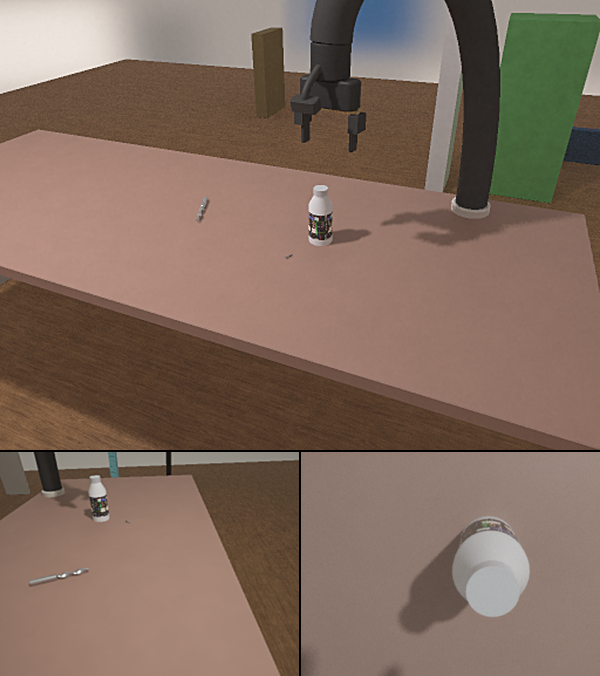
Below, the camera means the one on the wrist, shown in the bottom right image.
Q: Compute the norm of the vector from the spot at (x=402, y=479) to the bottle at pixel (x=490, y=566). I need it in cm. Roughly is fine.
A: 15 cm
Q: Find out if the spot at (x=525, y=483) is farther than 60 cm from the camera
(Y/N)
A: N
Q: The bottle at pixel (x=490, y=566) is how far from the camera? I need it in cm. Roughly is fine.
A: 19 cm
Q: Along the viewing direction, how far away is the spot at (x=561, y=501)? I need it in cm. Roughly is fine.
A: 30 cm
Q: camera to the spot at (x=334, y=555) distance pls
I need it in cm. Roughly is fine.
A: 33 cm
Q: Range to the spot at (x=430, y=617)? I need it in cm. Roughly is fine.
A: 34 cm
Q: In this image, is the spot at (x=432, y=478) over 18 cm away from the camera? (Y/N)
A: Y
